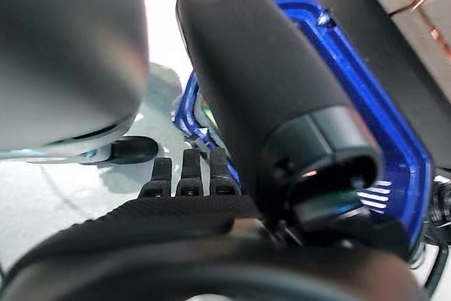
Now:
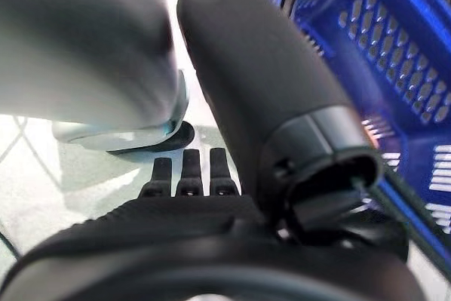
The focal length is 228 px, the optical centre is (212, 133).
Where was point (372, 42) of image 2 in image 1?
hidden
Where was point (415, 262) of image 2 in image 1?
hidden
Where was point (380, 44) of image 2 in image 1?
hidden
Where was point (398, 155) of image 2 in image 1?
hidden
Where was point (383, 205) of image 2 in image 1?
hidden
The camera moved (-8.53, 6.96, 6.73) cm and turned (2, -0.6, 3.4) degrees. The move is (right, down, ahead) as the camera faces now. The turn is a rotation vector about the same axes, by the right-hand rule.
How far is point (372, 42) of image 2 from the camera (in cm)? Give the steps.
In image 1: hidden, so can't triangulate
Estimated depth ≈ 40.8 cm
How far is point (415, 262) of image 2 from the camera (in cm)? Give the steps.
In image 1: hidden, so can't triangulate
Estimated depth ≈ 63.0 cm
